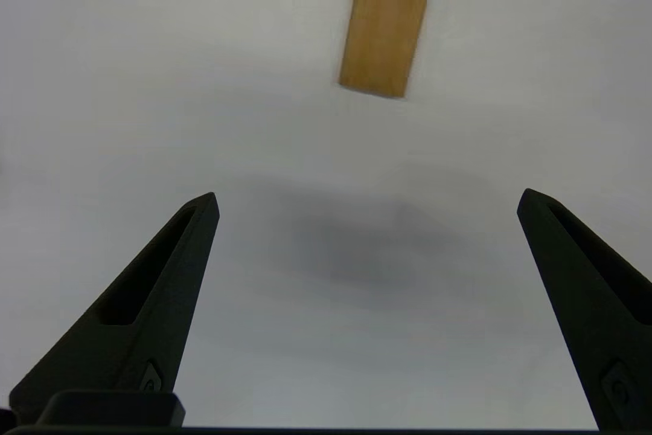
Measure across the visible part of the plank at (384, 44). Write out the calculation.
Real size ≈ 3.5 cm
Endpoints: (346, 37), (416, 50)
Size in the image = sqrt((416 - 346)^2 + (50 - 37)^2) = 71 px
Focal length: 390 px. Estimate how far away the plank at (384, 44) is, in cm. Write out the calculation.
Depth = focal length * real size / size in the image = 390 * 3.5 / 71 = 19.2 cm
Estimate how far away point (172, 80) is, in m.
0.21
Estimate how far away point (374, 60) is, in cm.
19.6
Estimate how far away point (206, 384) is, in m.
0.28
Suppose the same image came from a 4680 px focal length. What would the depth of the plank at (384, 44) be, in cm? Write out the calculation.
Depth = focal length * real size / size in the image = 4680 * 3.5 / 71 = 230.7 cm
